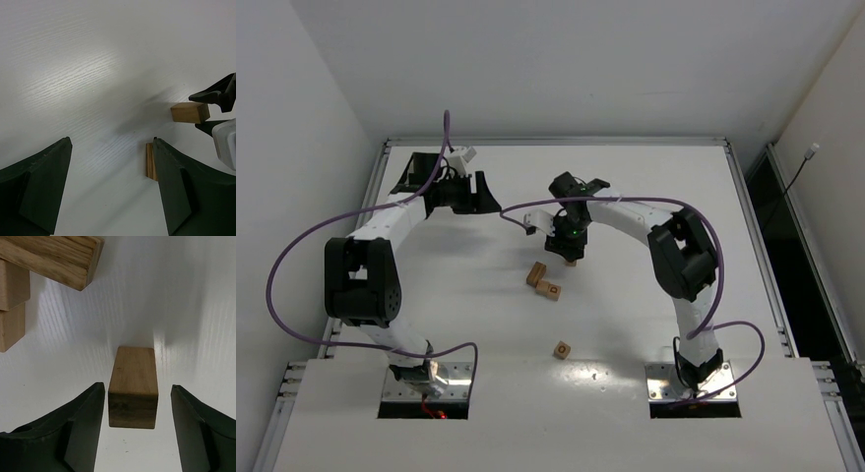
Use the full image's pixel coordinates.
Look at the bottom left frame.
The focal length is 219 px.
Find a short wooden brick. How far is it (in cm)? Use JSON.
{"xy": [133, 383], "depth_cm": 13.2}
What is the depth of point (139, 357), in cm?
16.0
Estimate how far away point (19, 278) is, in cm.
13.9
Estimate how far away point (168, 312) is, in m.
0.161
